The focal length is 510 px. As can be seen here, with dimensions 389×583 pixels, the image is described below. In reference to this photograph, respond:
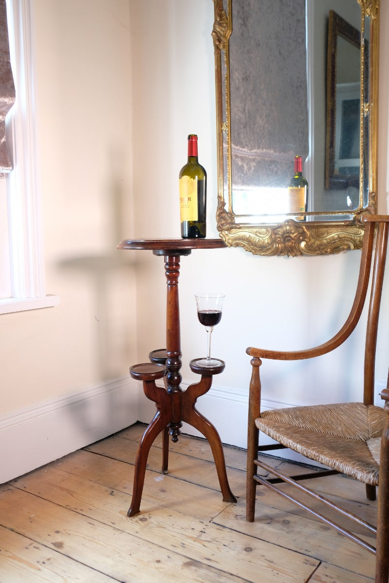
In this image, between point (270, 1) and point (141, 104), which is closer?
point (270, 1)

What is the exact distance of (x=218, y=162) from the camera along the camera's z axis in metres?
2.21

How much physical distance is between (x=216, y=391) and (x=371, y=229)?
1.04 meters

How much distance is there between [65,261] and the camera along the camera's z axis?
2236mm

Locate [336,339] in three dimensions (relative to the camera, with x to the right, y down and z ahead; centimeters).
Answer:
(49, 16, 175)

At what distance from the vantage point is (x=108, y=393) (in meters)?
2.46

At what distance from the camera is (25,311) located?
205cm

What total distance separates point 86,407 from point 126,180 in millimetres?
1108

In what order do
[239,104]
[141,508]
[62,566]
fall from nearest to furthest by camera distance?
[62,566] → [141,508] → [239,104]

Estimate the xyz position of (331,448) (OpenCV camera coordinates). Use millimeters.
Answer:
(369, 421, 1376)

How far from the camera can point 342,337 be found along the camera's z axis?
1755mm

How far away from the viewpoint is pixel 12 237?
204 centimetres

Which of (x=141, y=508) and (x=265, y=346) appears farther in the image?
(x=265, y=346)

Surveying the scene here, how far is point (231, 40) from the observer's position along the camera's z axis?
2.13m

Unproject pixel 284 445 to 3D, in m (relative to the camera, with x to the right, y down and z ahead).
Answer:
(0.27, 0.45, 1.51)

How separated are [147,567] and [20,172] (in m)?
1.47

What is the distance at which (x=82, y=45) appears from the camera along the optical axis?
225 centimetres

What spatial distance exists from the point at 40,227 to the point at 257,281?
937mm

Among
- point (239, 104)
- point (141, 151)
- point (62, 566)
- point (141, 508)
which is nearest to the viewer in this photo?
point (62, 566)

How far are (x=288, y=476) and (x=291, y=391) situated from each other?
690 mm

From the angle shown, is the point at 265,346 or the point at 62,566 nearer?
the point at 62,566

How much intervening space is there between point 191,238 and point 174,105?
3.03 ft

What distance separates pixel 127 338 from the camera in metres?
2.59
